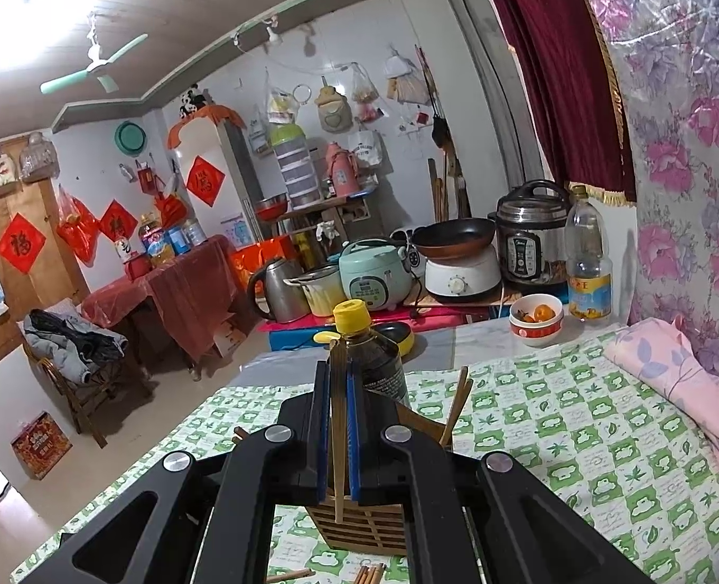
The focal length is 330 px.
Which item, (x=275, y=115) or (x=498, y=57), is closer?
(x=498, y=57)

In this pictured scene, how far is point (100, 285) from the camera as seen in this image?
1.974 metres

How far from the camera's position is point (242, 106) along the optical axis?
2.311 m

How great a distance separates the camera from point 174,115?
2455mm

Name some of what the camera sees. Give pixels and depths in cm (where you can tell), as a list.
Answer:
- bowl [535, 320]: 61.6 cm
- yellow cap [352, 318]: 30.2 cm
- pink pillow [682, 373]
- pan [450, 235]
- holder [365, 523]: 25.9 cm

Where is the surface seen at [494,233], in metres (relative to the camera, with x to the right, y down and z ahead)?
(0.366, -0.156, 0.819)

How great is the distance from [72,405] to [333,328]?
197.8cm

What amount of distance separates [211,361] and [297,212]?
47.69 inches

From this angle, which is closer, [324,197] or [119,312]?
[119,312]

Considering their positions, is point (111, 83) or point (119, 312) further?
point (119, 312)

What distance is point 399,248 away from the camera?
960 millimetres

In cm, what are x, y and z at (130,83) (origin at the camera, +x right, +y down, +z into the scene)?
(-179.3, -166.8, 169.6)

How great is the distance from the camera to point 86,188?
6.136ft

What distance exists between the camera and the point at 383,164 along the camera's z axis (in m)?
2.300

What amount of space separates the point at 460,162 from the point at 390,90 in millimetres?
736

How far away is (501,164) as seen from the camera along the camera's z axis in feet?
6.306

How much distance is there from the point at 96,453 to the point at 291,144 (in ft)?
7.810

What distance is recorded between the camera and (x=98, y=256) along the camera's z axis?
197.8 cm
